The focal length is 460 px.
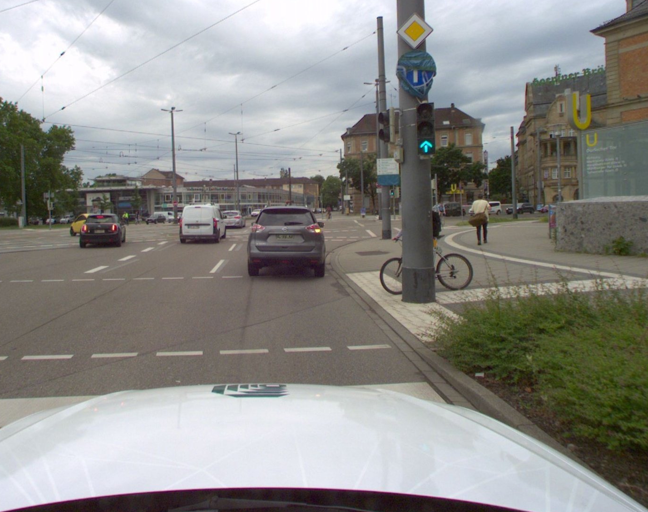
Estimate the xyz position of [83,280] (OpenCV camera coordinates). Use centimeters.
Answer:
(-565, 58, 992)

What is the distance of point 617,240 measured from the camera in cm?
1270

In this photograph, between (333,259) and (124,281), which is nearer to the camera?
(124,281)

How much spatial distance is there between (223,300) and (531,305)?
4.79m

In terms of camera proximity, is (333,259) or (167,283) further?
(333,259)

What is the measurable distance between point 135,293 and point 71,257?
8.39m

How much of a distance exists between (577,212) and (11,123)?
7337cm

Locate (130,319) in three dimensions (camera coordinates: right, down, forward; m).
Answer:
(-2.80, 0.90, 6.23)

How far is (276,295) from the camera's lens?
847 centimetres

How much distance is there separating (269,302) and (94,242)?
12846 mm

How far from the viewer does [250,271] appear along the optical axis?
1047cm

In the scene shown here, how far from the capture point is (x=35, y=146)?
59.9 metres

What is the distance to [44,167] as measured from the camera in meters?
64.5

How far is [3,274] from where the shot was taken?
427 inches

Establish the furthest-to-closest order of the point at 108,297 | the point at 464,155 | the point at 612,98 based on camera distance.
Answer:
the point at 464,155
the point at 612,98
the point at 108,297

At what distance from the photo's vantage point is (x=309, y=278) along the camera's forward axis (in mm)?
10751

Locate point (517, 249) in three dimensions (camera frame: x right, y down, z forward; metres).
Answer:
(5.43, -0.25, 14.69)

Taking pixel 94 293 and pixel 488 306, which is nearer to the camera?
pixel 488 306

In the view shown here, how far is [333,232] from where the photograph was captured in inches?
1095

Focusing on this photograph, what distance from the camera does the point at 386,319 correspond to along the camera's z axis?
6764 millimetres

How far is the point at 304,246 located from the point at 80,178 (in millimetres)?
75052

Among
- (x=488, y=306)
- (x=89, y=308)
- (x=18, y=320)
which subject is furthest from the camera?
(x=89, y=308)

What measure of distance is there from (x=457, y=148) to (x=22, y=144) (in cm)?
6773
